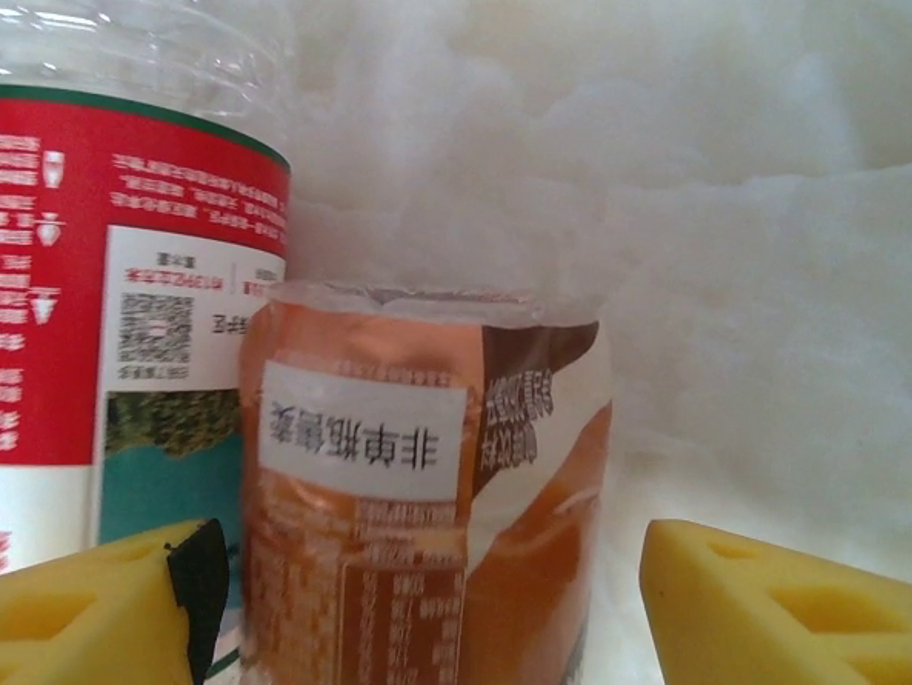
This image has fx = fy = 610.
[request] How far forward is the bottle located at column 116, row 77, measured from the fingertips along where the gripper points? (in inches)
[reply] ~1.3 inches
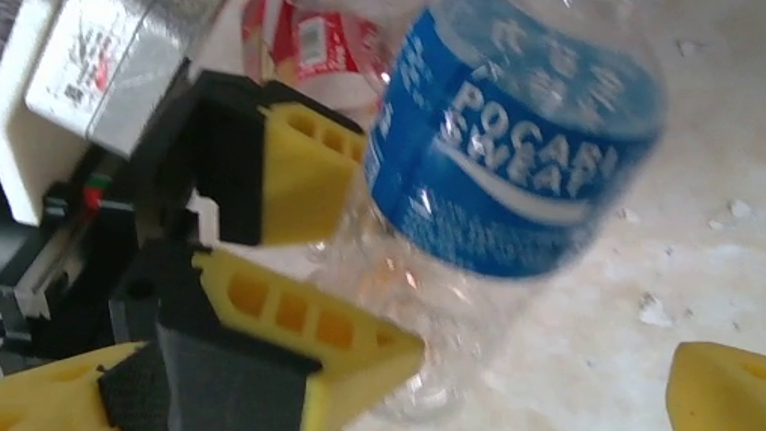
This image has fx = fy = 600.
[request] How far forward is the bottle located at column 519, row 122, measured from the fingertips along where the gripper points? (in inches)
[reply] ~1.5 inches
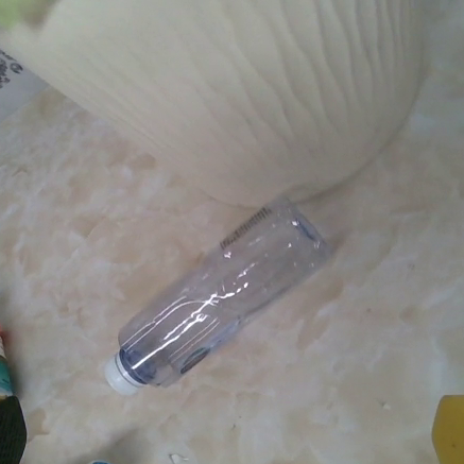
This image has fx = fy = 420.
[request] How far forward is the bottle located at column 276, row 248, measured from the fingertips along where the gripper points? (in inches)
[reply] ~7.5 inches
